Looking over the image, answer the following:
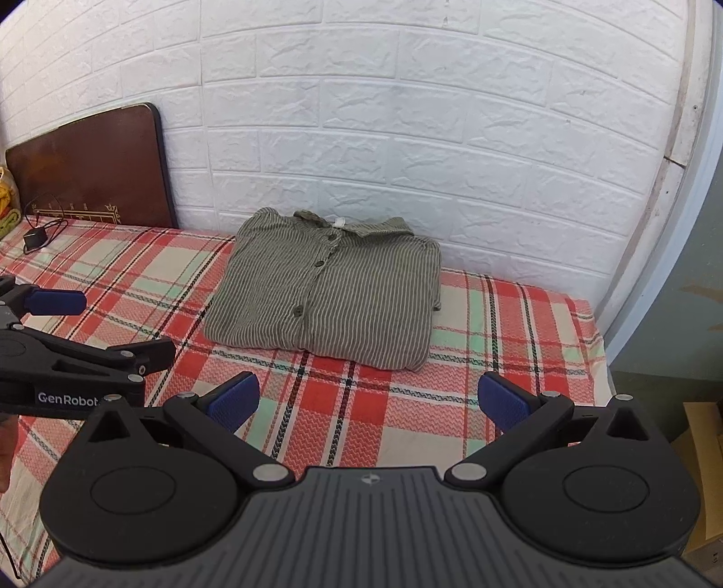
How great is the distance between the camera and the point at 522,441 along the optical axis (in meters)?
0.065

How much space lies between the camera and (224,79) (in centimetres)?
39.3

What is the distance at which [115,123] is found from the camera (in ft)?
1.424

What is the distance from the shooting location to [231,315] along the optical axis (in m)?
0.350

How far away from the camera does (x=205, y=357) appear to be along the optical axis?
1.136 feet

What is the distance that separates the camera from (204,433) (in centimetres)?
6.6

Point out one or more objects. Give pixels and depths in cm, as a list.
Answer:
- bedspread (407, 407): 31.5 cm

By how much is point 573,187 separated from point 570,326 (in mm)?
192

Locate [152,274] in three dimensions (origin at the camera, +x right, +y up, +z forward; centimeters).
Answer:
(-34.1, 2.9, 44.8)

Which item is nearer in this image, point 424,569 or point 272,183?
point 424,569

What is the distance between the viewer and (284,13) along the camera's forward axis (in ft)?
1.055

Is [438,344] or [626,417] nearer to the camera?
[626,417]

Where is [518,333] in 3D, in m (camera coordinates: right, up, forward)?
(0.179, -0.049, 0.385)

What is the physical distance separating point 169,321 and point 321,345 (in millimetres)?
221

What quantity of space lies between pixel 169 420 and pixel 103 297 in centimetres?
49.4

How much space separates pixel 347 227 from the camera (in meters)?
0.408

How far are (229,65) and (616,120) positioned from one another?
544 millimetres

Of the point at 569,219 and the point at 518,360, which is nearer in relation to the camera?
the point at 518,360
